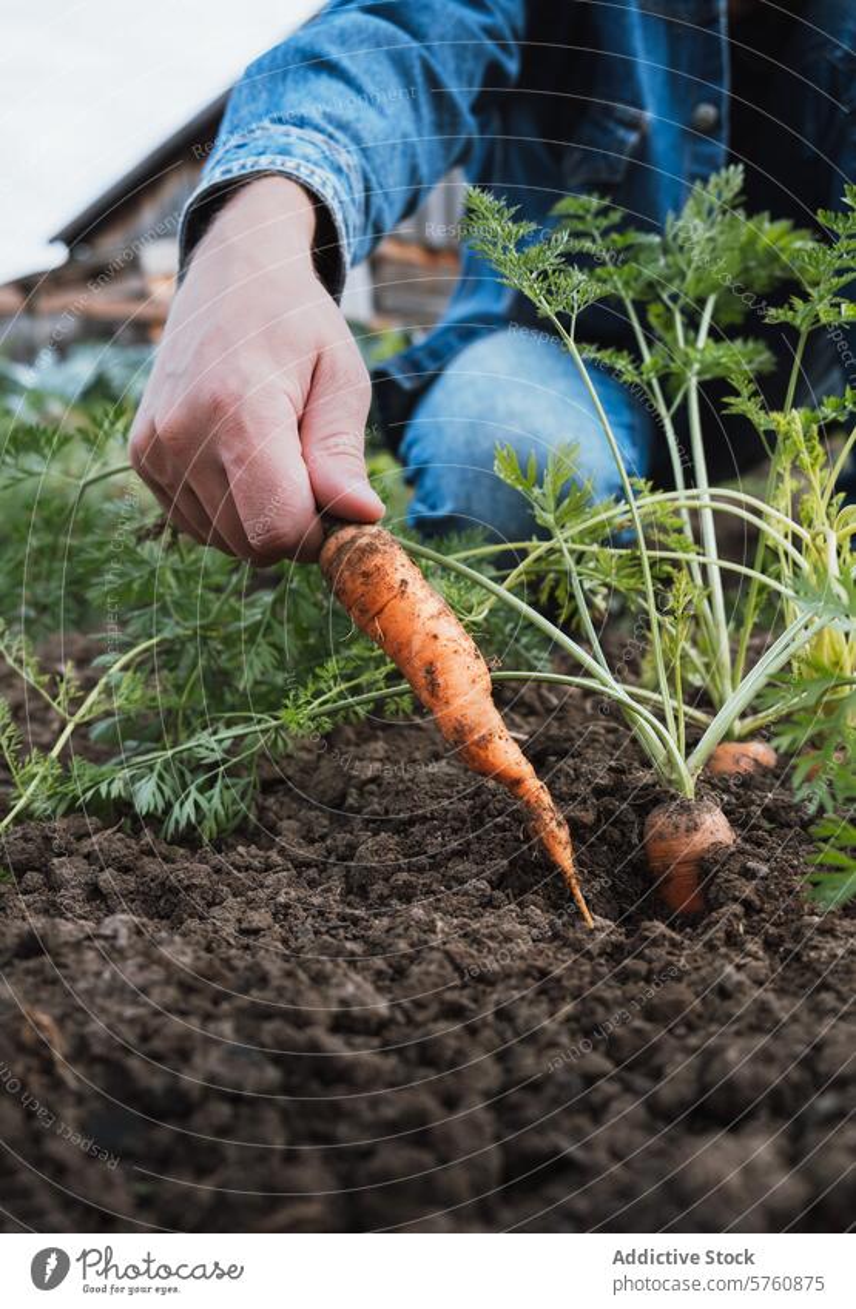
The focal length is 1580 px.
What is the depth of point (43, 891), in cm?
52.1
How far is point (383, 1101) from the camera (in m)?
0.418
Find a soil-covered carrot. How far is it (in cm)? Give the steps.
Location: (441, 673)
Edge pixels: (340, 528), (593, 925)
Size in pixels = √((593 − 340)² + (925 − 528)²) = 471 px
Real size ≈ 16.0 cm
Distance = focal length × real size / size in pixels = 1580 × 16.0 / 471 = 53.7 cm
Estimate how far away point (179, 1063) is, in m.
0.426
